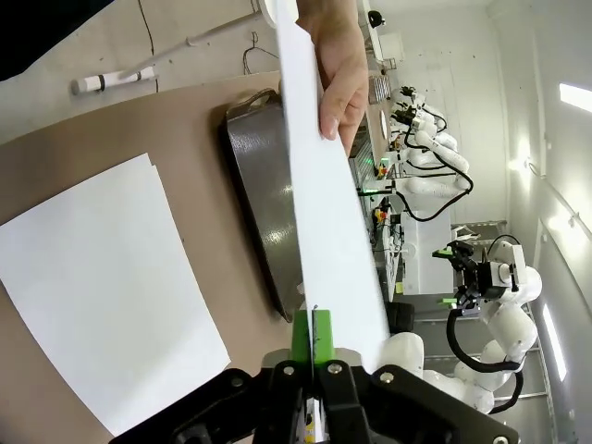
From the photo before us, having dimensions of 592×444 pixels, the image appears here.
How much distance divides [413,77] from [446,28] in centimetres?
92.2

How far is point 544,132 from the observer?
2.795 m

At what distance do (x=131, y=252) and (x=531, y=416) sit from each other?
3.554m

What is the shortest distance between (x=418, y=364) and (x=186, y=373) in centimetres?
65.4

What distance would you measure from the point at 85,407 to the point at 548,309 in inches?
163.59

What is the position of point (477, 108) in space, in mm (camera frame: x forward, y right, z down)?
(4155, 2611, -1855)

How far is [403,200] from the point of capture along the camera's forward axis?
7.011 feet

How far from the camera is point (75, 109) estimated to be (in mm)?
1017

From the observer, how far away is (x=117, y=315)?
0.293m

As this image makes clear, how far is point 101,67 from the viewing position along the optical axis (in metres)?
1.101

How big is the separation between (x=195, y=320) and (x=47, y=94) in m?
1.115

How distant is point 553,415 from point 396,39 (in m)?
4.693

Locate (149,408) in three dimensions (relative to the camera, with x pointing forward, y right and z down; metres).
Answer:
(0.311, -0.166, 0.192)

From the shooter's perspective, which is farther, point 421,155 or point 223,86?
point 421,155

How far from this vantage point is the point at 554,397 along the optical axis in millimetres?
2297

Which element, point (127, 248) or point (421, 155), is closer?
point (127, 248)

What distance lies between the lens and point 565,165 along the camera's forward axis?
7.957ft

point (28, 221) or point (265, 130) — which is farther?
point (265, 130)

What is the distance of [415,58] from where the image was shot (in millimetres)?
4173

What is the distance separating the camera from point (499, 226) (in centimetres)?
465.0

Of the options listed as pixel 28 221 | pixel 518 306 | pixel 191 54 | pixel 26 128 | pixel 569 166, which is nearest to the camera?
pixel 28 221

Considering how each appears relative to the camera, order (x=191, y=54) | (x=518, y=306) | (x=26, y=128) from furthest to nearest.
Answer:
(x=191, y=54)
(x=26, y=128)
(x=518, y=306)

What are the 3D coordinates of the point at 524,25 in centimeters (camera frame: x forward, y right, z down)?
(247.3, 243.1, -226.3)
